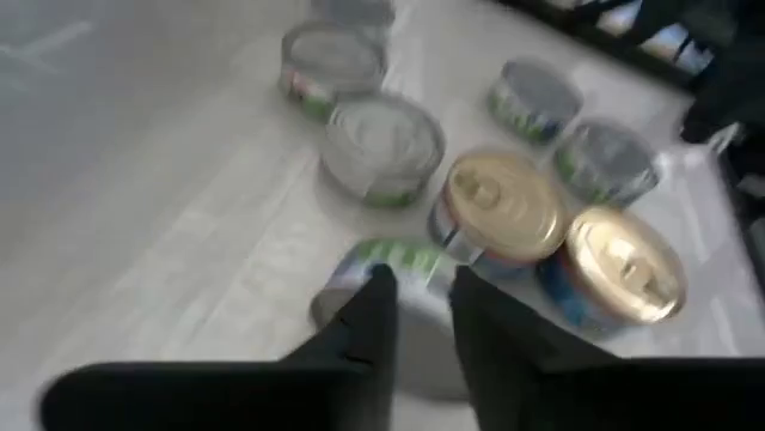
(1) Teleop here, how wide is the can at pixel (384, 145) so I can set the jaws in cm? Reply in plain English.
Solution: Side to side, the width of the can at pixel (384, 145) is about 8.0 centimeters.
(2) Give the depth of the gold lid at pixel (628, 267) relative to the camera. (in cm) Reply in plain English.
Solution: The gold lid at pixel (628, 267) appears at a camera distance of 25.4 centimeters.
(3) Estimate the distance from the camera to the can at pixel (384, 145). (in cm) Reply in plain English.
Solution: The range from the camera to the can at pixel (384, 145) is 27.1 centimeters.
